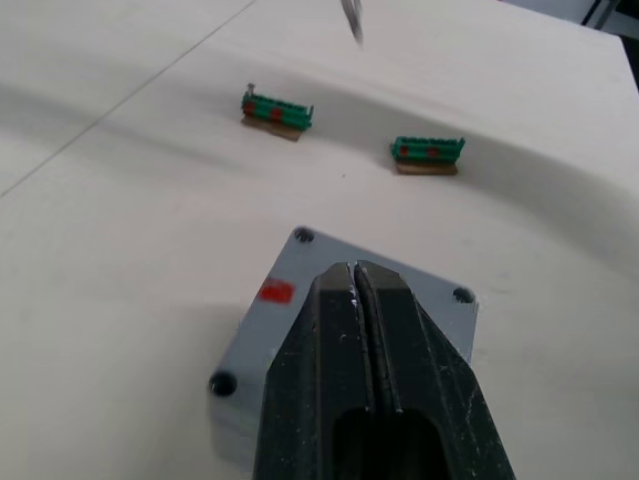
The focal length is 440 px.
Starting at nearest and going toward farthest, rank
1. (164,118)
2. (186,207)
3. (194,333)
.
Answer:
(194,333), (186,207), (164,118)

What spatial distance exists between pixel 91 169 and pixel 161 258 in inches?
3.09

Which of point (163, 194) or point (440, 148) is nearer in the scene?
point (163, 194)

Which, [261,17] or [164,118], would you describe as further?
[261,17]

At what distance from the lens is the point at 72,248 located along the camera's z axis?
7.92 inches

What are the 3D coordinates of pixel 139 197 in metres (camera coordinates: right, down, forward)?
(-0.096, -0.023, 0.230)

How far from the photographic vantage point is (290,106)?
28.6cm

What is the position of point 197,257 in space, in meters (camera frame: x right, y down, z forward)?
(-0.059, 0.008, 0.208)

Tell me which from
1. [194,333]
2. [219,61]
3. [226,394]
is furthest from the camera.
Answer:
[219,61]

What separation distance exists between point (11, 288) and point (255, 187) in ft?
0.421

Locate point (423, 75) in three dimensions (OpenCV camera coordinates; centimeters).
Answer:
(8.9, -14.1, 37.3)

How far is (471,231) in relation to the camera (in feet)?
0.838

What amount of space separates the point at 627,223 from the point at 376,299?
0.288 metres

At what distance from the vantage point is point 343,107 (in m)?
0.321

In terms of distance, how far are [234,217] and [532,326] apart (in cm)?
16.0

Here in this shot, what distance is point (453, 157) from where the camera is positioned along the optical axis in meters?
0.287

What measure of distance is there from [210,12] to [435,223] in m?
0.293

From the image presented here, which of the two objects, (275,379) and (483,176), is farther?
(483,176)

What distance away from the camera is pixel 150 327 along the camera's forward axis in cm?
18.0

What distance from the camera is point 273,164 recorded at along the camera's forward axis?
0.267 meters

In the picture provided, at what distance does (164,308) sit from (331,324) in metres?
0.139

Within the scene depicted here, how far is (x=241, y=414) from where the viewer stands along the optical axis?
0.113m

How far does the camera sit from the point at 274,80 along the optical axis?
0.332m
